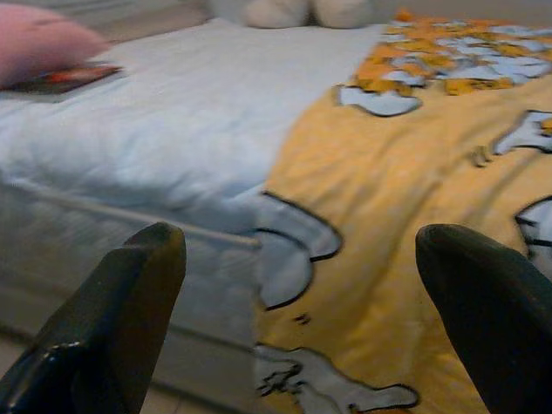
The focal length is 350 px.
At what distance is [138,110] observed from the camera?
23.05 inches

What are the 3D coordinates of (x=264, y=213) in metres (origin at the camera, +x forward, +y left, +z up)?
(0.416, 0.014, -0.007)

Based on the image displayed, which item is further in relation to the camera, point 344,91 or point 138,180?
point 344,91

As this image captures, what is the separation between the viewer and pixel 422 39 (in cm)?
97.0

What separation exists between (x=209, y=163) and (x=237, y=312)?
0.208 metres

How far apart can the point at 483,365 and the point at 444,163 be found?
0.344 m

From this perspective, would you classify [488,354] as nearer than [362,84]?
Yes

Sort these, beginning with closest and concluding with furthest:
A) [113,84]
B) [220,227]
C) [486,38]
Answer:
[220,227]
[113,84]
[486,38]

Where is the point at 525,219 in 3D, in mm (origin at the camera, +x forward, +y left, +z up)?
(329, -235, -12)

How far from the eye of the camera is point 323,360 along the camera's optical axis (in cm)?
43.9

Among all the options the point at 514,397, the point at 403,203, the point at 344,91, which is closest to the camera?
the point at 514,397

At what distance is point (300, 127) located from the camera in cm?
47.9

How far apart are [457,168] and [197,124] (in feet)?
1.196

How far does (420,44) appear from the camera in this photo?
36.15 inches

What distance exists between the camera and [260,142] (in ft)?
1.577

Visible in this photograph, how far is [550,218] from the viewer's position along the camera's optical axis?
327 mm

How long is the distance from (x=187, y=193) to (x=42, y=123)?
1.013 ft

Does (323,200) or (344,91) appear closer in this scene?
(323,200)

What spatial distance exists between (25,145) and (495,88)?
30.15 inches

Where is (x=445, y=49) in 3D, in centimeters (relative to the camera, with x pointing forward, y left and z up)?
(85.8, -41.8, 39.0)

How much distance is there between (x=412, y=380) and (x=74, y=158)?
0.535m

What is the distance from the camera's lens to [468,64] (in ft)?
2.385

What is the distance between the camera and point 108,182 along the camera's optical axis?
484mm
